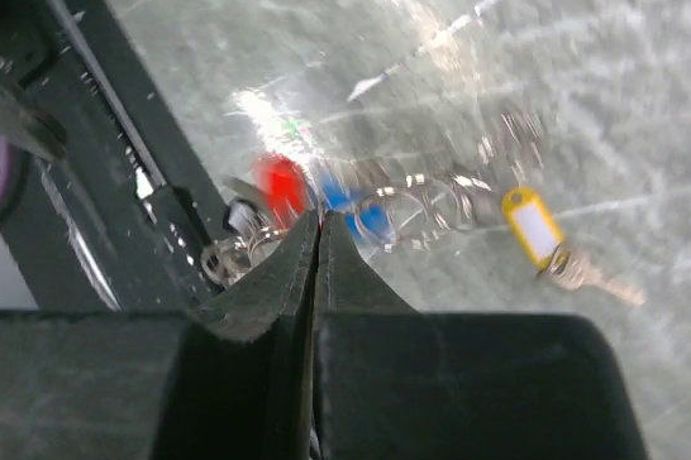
The estimated width of the yellow-tagged key is 0.9 inches.
The real-world length of the yellow-tagged key comes to approximately 1.6 inches.
In camera coordinates, the yellow-tagged key has a depth of 11.0 inches.
